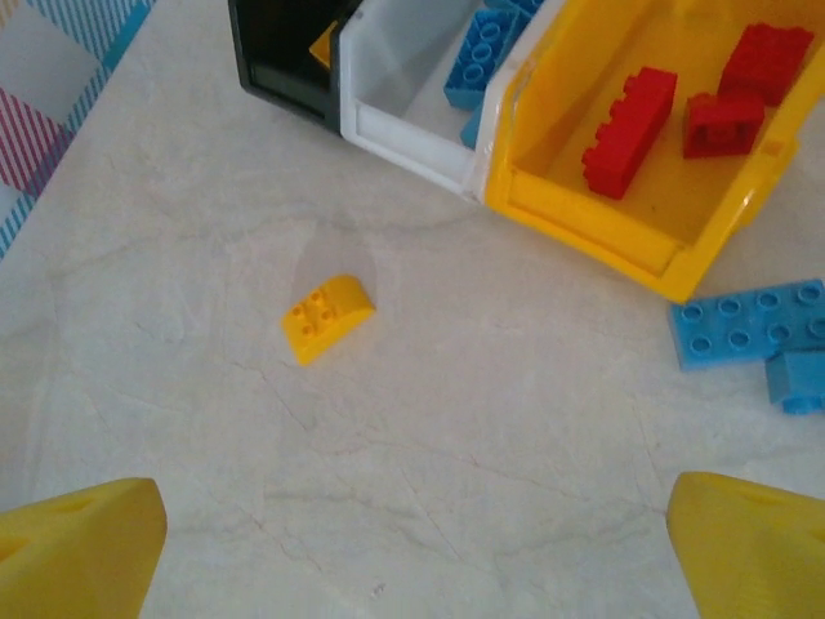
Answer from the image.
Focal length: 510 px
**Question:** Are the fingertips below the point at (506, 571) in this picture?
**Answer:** No.

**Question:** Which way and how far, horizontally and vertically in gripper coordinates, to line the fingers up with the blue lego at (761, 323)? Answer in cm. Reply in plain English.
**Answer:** The sideways and vertical offset from the gripper's axis to the blue lego at (761, 323) is 16.2 cm right and 3.5 cm down.

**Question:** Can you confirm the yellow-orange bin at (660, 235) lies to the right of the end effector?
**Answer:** Yes.

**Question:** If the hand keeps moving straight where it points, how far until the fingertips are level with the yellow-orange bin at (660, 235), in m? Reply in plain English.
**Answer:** The yellow-orange bin at (660, 235) lies ahead of the gripper tips, along the gripper axis, by 0.161 m.

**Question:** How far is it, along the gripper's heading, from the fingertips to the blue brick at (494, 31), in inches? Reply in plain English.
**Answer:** Ignoring sideways offset, the blue brick at (494, 31) is ahead of the fingertips along the gripper's axis by 12.4 in.

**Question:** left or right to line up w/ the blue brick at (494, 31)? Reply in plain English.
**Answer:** Relative to the end effector, the blue brick at (494, 31) falls on the right.

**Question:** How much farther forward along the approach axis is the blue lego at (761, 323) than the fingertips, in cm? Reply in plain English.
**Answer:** Depth-wise, along the approach, the blue lego at (761, 323) lies in front of the fingers by 13.9 cm.

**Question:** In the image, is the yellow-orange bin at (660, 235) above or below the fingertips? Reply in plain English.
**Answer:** The yellow-orange bin at (660, 235) appears above the fingertips in the image.

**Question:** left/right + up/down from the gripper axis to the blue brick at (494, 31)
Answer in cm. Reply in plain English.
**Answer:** Aligning the claw with the blue brick at (494, 31) in the tool frame takes 5.5 cm right and 9.2 cm up.

